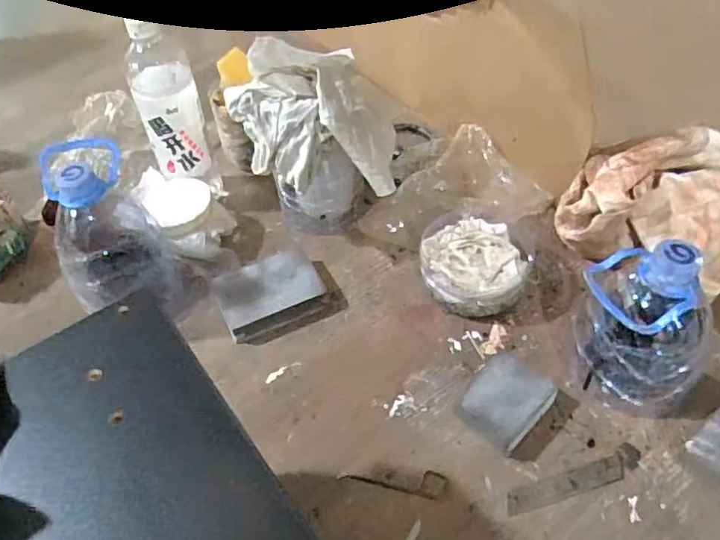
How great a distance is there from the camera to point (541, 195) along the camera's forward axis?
2.177 ft

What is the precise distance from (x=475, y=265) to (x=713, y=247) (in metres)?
0.21

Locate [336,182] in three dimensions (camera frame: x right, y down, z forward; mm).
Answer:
(-26, -96, 645)

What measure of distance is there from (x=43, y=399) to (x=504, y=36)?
1.878 ft

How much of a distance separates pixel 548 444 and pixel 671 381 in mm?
108

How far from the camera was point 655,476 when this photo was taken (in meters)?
0.47

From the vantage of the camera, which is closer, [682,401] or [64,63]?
[682,401]

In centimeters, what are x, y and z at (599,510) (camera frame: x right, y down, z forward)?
(17.9, 18.0, 45.8)

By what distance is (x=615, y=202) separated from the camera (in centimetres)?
53.0

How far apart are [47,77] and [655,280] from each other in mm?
937

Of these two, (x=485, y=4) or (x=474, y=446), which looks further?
(x=485, y=4)

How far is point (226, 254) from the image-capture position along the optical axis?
60.6 cm

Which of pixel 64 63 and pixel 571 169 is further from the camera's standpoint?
pixel 64 63

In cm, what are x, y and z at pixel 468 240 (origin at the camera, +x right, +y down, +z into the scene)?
(10.6, -2.9, 58.9)

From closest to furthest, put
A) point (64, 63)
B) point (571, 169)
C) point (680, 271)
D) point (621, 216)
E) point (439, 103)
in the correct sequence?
point (680, 271) → point (621, 216) → point (571, 169) → point (439, 103) → point (64, 63)

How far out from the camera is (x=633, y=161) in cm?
55.4

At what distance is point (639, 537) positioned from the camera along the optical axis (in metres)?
0.44

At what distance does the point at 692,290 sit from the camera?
0.43 m

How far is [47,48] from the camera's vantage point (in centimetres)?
98.5

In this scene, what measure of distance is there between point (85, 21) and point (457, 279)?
876mm

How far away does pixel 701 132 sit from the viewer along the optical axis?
0.61m

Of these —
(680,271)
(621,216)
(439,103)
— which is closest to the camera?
(680,271)

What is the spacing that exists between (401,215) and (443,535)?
1.094ft
